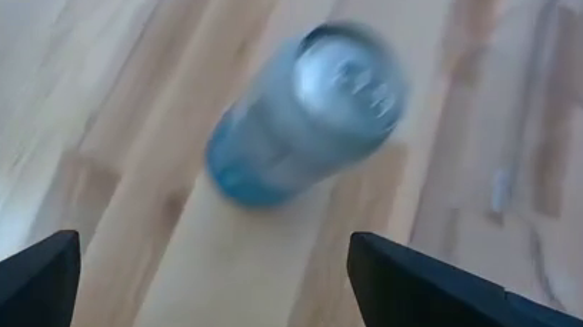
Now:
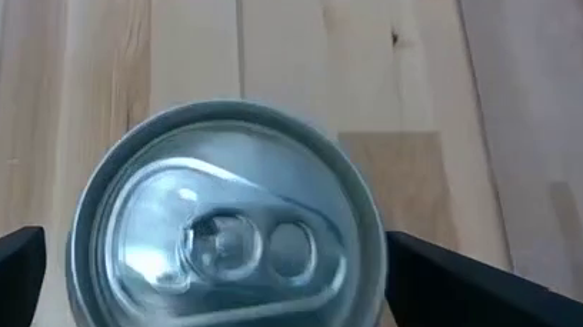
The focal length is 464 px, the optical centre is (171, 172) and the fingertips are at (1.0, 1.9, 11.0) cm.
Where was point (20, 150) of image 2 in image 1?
[166, 34]
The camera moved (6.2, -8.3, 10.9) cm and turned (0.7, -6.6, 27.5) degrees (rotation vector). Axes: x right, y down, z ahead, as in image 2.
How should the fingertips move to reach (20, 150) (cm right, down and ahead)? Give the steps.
Same point in image 1: (166, 34)
Lens distortion: small
Corrected for the turn = (166, 34) rotated by (-0.7, 6.6, -27.5) degrees = (156, 46)
Shift in x = 156 - 20 = 136 px
Pixels from centre = 156 - 171 = -15 px
Depth = (focal length * move right - pixels from centre * move ahead) / shift = (464 * 6.2 - (-15) * 10.9) / 136 = (2876.8 - (-163.5)) / 136 = 3040.3 / 136 = 22.4 cm
Right of the camera = (x - centre x) * depth / focal length = (20 - 171) * 22.4 / 464 = -7.3 cm
Down from the camera = (y - centre y) * depth / focal length = (150 - 172) * 22.4 / 464 = -1.1 cm
Offset = (right, down, depth) - fingertips = (-7.3, -1.1, 22.4) - (1.0, 1.9, 11.0) = (-8.3, -3.0, 11.4) cm
Would the fingertips close on that exact spot? no
